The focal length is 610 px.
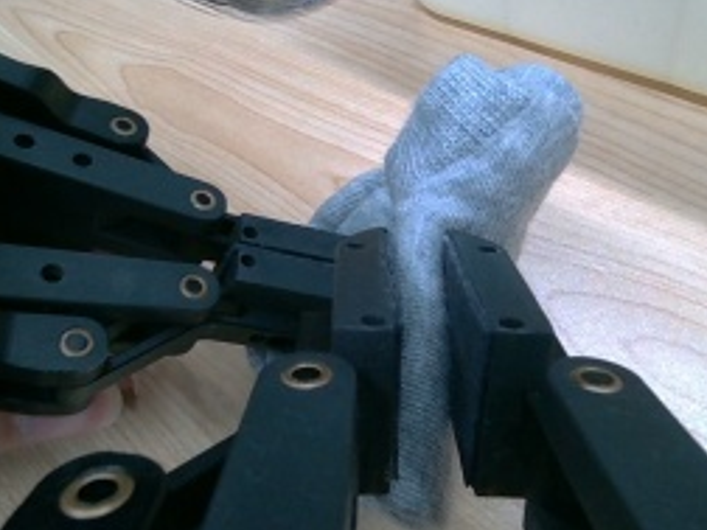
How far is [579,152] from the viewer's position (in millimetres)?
177

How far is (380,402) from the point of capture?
0.076 metres

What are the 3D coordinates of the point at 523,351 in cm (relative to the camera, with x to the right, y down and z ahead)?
(2.0, 1.0, 7.1)

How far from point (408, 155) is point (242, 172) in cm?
11.6

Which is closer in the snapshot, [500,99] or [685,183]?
[500,99]

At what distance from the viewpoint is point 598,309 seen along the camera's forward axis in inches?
5.73

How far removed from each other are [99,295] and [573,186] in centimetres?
12.8

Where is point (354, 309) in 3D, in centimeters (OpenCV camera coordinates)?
(0.0, 0.6, 7.8)

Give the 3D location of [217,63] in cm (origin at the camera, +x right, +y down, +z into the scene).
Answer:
(-5.4, -8.1, 24.4)

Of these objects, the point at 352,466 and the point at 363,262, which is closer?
the point at 352,466

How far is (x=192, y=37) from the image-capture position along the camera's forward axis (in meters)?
0.259

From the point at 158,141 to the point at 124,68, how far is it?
0.057 m

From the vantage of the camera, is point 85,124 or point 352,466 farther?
point 85,124

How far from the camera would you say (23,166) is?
0.110 meters

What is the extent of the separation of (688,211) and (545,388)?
113mm

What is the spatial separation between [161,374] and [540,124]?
4.60 inches

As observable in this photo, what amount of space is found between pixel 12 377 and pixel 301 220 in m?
0.103

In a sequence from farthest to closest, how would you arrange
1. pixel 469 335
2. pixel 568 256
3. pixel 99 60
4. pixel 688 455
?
pixel 99 60 > pixel 568 256 > pixel 469 335 > pixel 688 455

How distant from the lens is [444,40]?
223 mm

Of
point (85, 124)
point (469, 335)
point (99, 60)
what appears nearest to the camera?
point (469, 335)

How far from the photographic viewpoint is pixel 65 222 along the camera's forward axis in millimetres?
120

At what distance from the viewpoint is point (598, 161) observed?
0.174 m

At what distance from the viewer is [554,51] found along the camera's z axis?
0.672 feet
